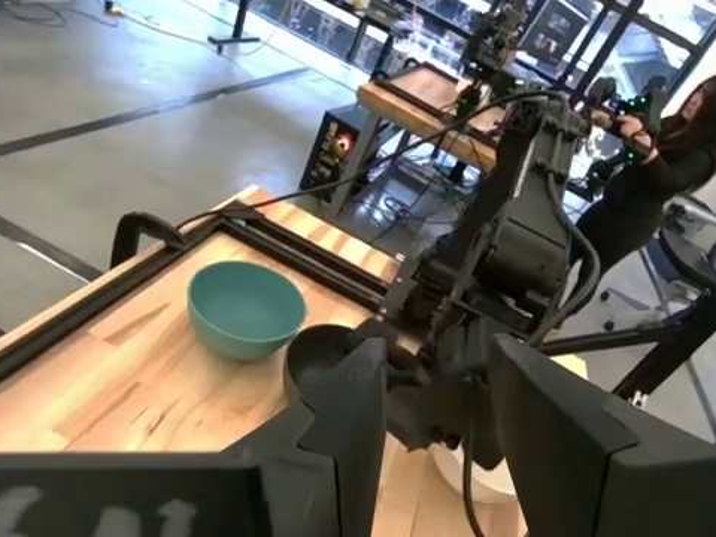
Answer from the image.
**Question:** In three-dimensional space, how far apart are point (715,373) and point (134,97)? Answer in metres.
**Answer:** 4.24 metres

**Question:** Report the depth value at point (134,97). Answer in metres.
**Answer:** 3.07 metres

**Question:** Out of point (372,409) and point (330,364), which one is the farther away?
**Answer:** point (330,364)

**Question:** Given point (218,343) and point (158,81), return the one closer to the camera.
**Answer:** point (218,343)

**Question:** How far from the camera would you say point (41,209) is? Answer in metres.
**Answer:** 1.99 metres

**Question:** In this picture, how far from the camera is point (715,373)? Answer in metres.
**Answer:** 3.15 metres

